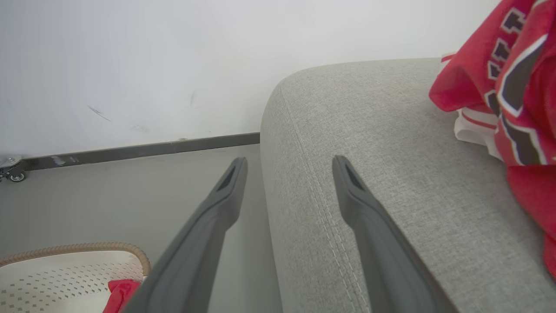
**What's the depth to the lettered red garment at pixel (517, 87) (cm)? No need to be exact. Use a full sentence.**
Looking through the camera, the lettered red garment at pixel (517, 87) is about 11 cm away.

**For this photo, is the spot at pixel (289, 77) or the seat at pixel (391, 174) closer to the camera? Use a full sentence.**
Of the seat at pixel (391, 174) and the spot at pixel (289, 77), the one nearer the lens is the seat at pixel (391, 174).

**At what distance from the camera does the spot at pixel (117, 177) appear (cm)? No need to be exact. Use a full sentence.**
The spot at pixel (117, 177) lies at roughly 70 cm from the camera.

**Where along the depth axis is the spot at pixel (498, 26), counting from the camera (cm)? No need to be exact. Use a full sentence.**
In camera coordinates, the spot at pixel (498, 26) has a depth of 13 cm.

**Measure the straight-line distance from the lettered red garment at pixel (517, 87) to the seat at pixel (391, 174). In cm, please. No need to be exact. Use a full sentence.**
The actual distance between the lettered red garment at pixel (517, 87) and the seat at pixel (391, 174) is close to 10 cm.

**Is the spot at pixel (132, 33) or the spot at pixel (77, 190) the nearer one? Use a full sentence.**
Checking the spot at pixel (132, 33) against the spot at pixel (77, 190), the one with less depth is the spot at pixel (132, 33).

